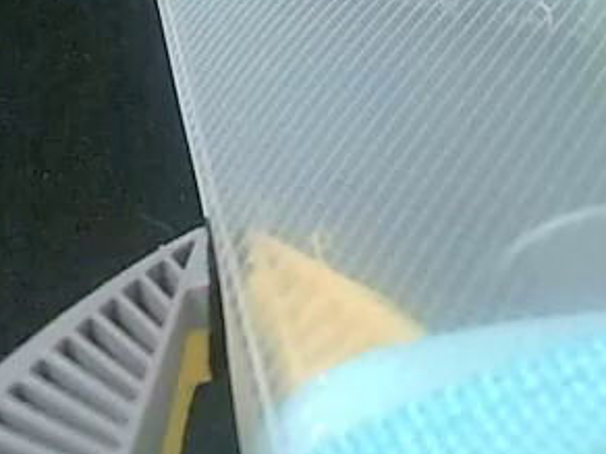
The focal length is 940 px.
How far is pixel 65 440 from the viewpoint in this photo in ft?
0.31

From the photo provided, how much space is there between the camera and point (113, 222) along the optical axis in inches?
9.75

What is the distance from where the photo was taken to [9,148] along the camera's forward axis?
24.6 cm

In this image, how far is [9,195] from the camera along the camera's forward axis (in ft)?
0.81

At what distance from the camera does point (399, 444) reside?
8.6 cm

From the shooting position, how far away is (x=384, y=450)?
8.6 cm

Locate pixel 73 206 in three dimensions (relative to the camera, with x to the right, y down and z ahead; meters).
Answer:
(-0.059, -0.006, 0.247)

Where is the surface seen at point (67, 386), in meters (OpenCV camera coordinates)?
(-0.024, 0.016, 0.101)

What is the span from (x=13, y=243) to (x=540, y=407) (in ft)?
0.62

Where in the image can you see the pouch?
[467, 220]

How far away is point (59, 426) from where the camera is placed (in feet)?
0.31

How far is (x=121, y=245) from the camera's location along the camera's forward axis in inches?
9.76
